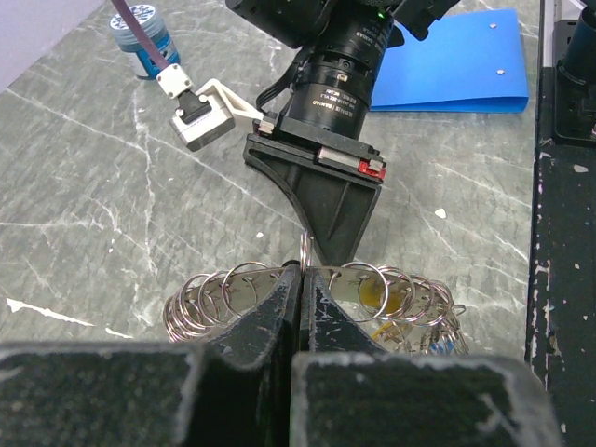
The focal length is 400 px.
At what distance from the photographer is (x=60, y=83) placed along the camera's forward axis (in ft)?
1.929

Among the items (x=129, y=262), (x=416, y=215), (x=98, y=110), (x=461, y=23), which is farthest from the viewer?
(x=98, y=110)

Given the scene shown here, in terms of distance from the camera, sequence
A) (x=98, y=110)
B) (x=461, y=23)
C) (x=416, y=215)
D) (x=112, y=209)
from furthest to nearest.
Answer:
1. (x=98, y=110)
2. (x=461, y=23)
3. (x=112, y=209)
4. (x=416, y=215)

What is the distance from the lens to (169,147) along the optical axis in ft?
1.515

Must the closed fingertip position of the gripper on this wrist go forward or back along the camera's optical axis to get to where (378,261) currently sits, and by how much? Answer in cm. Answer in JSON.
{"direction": "forward", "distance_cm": 17.7}

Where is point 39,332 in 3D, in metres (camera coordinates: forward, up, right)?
(0.351, -0.093, -0.219)

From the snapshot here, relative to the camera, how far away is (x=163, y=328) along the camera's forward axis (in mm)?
330

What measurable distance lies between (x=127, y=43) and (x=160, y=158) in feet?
0.573

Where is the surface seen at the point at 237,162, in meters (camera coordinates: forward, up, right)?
(0.425, 0.064, -0.062)

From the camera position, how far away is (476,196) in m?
0.344

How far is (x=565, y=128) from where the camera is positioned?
0.354 meters

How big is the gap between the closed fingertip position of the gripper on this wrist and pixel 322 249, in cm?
15.5

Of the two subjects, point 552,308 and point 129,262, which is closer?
point 552,308

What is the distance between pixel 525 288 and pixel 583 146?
16.0 centimetres

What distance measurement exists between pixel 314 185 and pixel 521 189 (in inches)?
7.48

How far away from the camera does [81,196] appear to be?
1.446 ft

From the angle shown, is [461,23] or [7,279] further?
[461,23]

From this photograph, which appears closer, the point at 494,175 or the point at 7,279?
the point at 494,175

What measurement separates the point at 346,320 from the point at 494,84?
39.0cm

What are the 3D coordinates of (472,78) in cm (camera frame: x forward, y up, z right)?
(40.6, 15.1, 18.2)

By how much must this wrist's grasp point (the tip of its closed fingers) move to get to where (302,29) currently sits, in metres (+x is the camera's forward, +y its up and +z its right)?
(0.118, 0.148, 0.000)

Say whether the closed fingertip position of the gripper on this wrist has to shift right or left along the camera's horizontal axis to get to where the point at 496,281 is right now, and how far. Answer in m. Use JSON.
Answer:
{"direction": "right", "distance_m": 0.148}

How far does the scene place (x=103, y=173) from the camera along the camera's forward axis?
45.6 cm

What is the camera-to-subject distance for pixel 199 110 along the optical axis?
0.929 ft

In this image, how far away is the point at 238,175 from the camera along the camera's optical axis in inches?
16.31

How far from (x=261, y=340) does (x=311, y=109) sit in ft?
0.726

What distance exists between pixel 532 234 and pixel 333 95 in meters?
0.196
